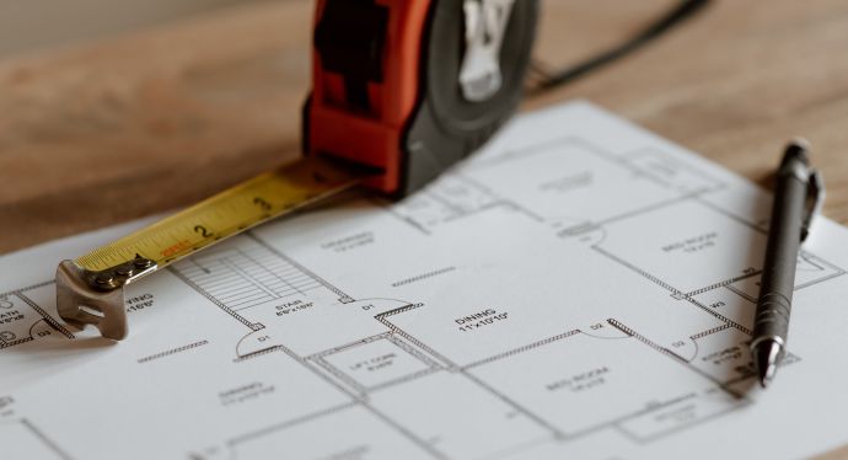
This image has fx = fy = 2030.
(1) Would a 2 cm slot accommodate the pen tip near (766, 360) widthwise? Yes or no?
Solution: Yes.
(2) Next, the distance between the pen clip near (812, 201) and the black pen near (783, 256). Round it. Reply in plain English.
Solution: ~7 cm
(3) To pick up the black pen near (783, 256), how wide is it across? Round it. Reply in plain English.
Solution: That'd be about 1 cm.
